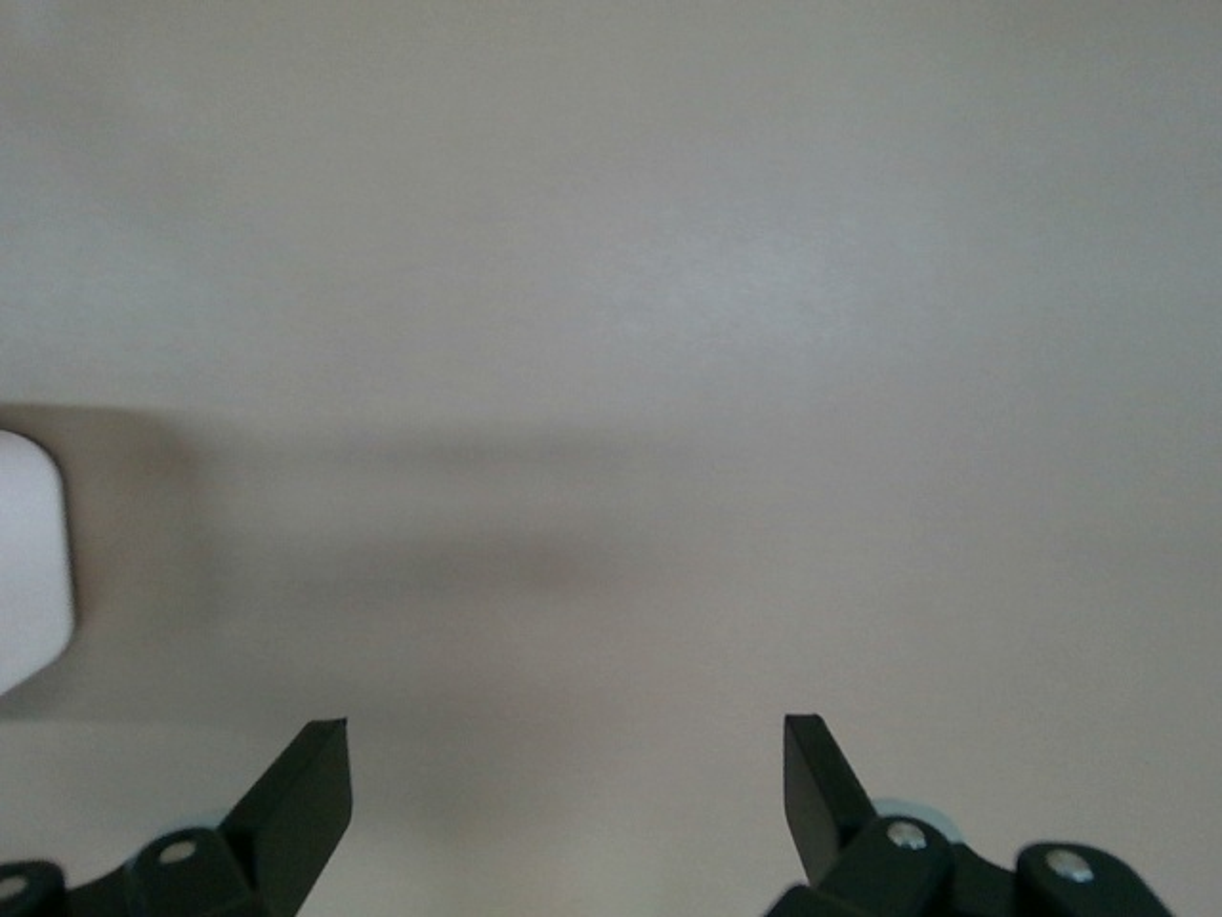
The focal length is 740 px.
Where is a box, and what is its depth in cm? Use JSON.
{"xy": [29, 566], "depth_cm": 53.1}
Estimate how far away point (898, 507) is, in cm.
56.9
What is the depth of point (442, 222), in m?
0.547
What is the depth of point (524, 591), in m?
0.587
